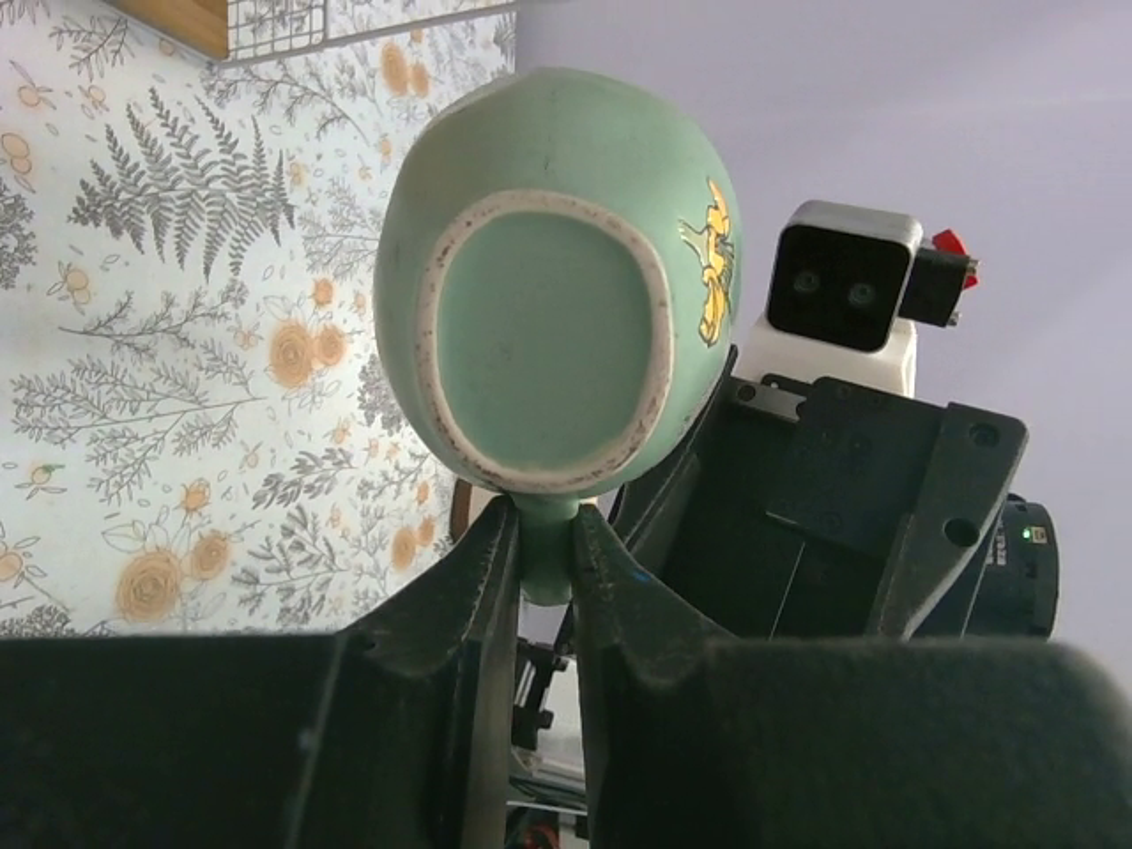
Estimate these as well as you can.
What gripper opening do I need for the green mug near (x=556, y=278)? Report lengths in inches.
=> That'd be about 2.6 inches.
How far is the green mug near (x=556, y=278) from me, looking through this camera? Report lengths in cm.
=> About 10.8 centimetres from the camera.
